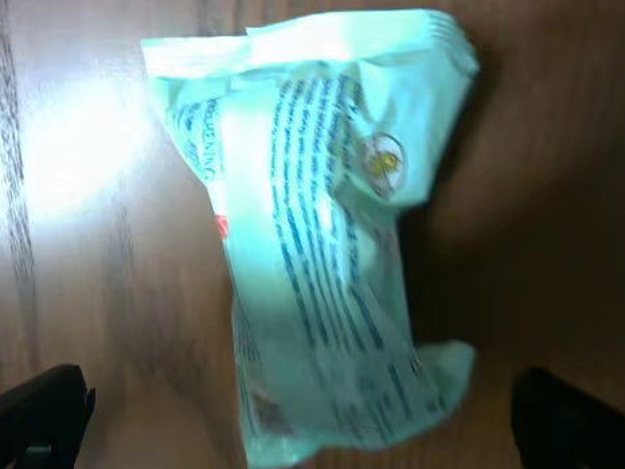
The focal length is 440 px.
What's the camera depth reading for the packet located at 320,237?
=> 82 millimeters
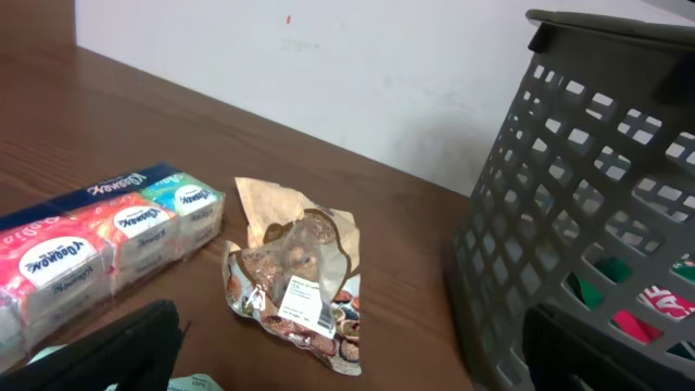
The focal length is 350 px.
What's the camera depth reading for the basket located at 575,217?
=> 212 millimeters
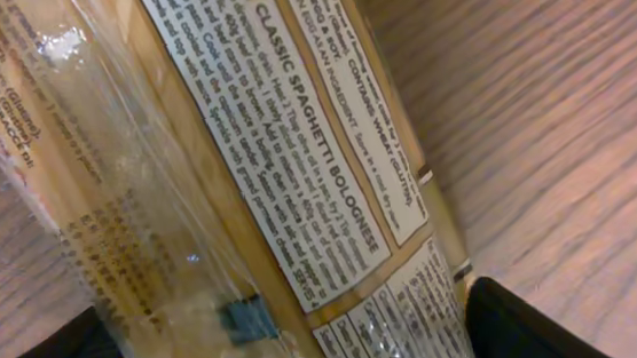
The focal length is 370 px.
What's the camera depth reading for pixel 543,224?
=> 104 millimeters
